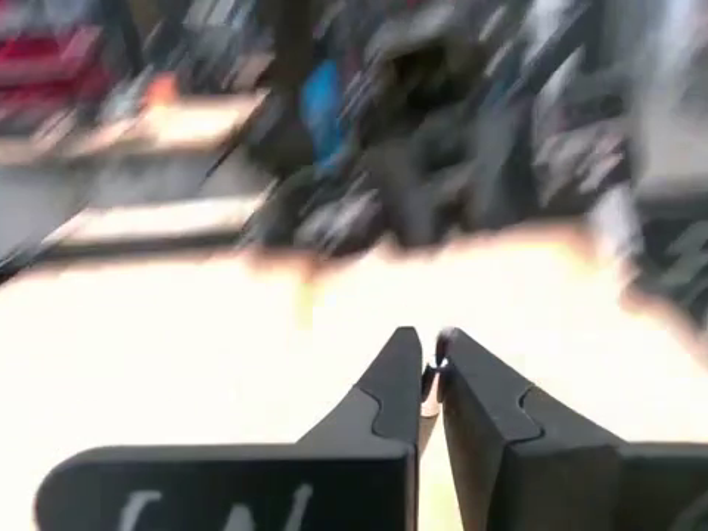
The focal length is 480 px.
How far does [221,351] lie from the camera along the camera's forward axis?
464mm

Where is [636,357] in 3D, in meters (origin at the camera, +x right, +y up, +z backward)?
(0.245, -0.080, -0.395)

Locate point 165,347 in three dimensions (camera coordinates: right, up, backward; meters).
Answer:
(-0.184, -0.081, -0.482)

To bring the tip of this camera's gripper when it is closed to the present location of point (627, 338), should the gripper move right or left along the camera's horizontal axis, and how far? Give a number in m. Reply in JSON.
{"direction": "right", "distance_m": 0.234}

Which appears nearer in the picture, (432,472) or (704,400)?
(432,472)

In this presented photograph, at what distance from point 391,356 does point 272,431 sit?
301 mm

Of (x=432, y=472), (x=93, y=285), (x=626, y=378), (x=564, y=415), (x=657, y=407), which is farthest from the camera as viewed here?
(x=93, y=285)

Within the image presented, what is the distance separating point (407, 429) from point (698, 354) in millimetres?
445

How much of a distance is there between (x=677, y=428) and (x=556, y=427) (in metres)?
0.342

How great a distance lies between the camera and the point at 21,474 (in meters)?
0.348

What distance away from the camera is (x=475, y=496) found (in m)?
0.073

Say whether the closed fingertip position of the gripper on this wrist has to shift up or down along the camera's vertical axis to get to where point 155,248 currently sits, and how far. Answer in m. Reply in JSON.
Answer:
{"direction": "up", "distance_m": 0.045}

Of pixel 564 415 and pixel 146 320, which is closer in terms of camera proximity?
pixel 564 415

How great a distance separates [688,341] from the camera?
1.345 feet

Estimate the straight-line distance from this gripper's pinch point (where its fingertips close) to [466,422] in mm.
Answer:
34

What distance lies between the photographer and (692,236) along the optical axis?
58.8cm

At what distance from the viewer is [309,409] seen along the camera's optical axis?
378mm

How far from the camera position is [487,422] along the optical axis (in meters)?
0.064

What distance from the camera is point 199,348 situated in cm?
47.3

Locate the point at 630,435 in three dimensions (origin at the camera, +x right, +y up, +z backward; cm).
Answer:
(19.4, -11.9, -31.8)

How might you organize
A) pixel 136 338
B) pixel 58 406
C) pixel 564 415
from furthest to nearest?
1. pixel 136 338
2. pixel 58 406
3. pixel 564 415

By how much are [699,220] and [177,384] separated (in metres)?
0.642

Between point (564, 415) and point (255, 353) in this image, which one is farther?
point (255, 353)

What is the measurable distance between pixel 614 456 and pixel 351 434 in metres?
0.034

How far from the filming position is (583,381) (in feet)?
1.228

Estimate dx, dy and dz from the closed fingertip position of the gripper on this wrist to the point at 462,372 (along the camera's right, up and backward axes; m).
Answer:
(0.001, 0.002, 0.029)

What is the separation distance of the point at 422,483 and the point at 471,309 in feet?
0.750
